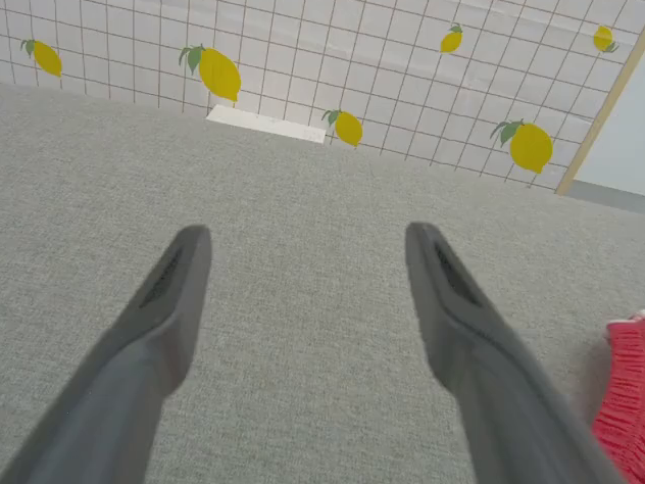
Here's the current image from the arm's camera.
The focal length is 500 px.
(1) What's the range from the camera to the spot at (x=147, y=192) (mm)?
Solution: Around 306 mm.
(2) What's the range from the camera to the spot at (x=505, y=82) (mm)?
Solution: Around 849 mm.
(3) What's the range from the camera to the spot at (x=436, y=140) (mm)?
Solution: Around 926 mm.
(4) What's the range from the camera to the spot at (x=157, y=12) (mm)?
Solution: Around 819 mm.
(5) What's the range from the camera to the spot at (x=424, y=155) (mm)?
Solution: Around 935 mm.
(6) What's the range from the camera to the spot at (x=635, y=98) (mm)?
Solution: Around 1027 mm.
